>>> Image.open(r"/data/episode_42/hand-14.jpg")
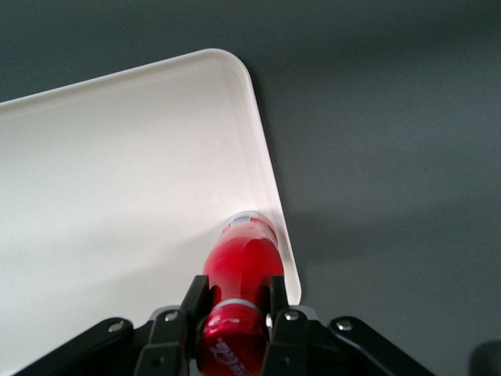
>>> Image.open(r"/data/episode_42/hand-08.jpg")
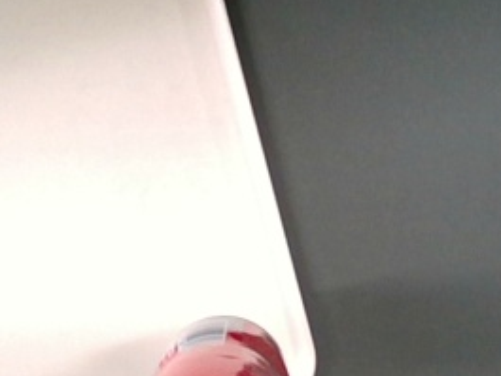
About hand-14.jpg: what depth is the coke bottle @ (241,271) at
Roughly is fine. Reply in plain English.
0.15 metres from the camera.

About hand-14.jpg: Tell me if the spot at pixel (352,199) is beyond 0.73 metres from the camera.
no

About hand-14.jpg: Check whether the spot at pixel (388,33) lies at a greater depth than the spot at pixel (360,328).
yes

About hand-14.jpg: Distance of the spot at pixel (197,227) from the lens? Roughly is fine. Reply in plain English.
Maybe 0.29 metres.

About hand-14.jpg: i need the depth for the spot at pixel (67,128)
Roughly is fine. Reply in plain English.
0.28 metres, roughly.

